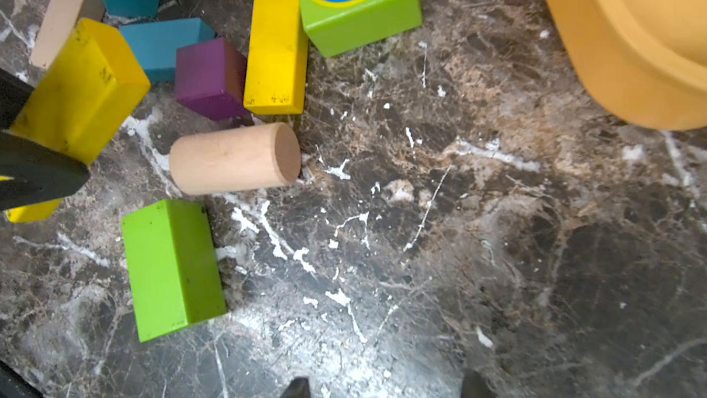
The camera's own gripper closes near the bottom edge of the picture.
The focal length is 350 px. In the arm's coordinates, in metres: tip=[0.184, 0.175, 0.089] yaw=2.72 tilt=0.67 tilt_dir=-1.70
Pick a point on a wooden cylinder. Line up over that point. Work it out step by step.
Wooden cylinder: at (235, 158)
Spot straight below the gripper: (423, 335)
Offset right in the picture ~ -0.087 m
Offset up in the picture ~ 0.078 m
Picture right, in the arm's axes = (cos(yaw), sin(yaw)) = (cos(2.72), sin(2.72)) = (-0.912, 0.409)
Picture up, in the arm's axes = (-sin(yaw), cos(yaw)) = (-0.409, -0.912)
Move = offset right * picture right + offset up * picture up = -0.087 * (-0.912, 0.409) + 0.078 * (-0.409, -0.912) = (0.047, -0.107) m
Goal = tip + move = (0.184, 0.175) + (0.047, -0.107) = (0.231, 0.068) m
Distance to move = sqrt(0.047**2 + (-0.107)**2) = 0.117 m
Lined up to begin with (within 0.02 m)? 0.117 >= 0.02, so no
